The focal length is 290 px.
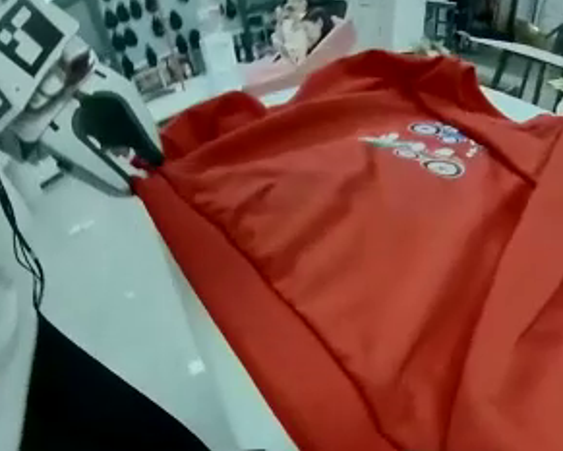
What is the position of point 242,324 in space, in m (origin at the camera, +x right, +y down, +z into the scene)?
(-0.024, 0.057, 0.167)

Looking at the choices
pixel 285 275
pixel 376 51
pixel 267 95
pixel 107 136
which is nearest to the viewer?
pixel 285 275

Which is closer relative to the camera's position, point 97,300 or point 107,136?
point 107,136

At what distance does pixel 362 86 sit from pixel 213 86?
358.9 centimetres

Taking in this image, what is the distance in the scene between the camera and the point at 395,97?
382 millimetres

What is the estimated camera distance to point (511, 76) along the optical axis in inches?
121.20

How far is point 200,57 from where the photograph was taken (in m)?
3.759

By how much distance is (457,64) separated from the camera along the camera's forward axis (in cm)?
35.3

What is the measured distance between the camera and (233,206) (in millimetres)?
250

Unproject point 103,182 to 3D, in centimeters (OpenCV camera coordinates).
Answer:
(-16.0, -4.5, 26.0)

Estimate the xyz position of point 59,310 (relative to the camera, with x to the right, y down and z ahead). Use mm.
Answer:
(-1307, 407, 1484)

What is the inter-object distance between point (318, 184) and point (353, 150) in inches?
2.92

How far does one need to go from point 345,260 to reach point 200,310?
10.5 cm

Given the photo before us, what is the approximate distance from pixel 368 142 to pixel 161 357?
1134mm

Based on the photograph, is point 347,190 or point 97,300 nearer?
point 347,190

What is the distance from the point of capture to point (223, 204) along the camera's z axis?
0.256 metres

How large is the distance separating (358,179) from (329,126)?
0.126 m

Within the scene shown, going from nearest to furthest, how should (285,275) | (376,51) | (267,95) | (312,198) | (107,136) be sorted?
1. (285,275)
2. (312,198)
3. (107,136)
4. (376,51)
5. (267,95)

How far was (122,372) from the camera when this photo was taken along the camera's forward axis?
1057 mm

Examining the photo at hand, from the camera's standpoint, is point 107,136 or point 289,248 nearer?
point 289,248

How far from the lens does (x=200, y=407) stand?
87.6cm

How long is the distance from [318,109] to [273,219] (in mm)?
193

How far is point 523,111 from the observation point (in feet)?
1.286
